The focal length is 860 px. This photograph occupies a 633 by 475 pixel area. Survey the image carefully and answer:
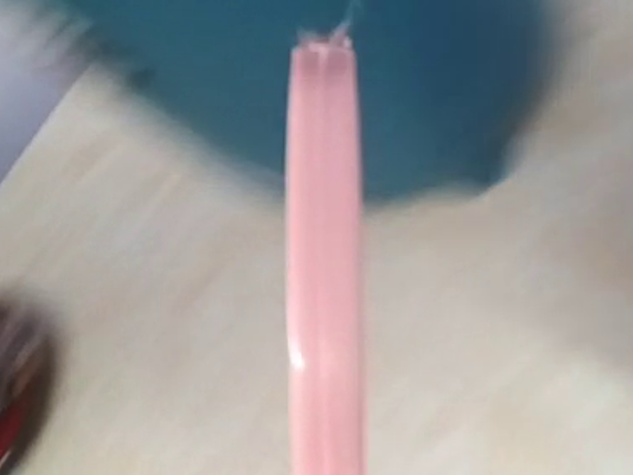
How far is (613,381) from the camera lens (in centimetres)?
31.5

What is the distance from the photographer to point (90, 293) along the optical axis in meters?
0.53

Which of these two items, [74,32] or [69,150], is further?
[69,150]

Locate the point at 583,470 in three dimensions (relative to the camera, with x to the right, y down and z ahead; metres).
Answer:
(0.099, 0.087, 0.305)

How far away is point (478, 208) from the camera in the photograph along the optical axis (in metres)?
0.39

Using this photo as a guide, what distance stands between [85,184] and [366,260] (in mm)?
269

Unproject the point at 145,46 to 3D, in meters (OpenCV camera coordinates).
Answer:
(-0.062, -0.069, 0.301)

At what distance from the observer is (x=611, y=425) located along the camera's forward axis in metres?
0.31

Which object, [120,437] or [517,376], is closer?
[517,376]

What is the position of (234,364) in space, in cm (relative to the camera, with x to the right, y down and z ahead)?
(-4.1, 6.4, 43.2)

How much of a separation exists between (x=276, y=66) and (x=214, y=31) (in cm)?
2.9

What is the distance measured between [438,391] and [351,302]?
10.11 inches

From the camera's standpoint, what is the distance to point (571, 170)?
1.224 feet

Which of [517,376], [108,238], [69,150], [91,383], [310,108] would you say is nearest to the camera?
[310,108]

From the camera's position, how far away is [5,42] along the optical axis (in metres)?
0.69

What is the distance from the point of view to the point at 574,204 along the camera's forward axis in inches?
14.30

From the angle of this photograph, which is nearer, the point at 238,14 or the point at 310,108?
the point at 310,108

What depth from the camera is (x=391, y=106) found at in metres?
0.34

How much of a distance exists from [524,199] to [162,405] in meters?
0.21

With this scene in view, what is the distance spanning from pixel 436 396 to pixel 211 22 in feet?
0.59

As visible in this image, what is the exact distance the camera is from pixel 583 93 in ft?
1.28

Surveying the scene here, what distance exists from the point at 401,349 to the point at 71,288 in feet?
0.85

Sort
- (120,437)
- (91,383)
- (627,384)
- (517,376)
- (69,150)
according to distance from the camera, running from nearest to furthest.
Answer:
(627,384), (517,376), (120,437), (91,383), (69,150)
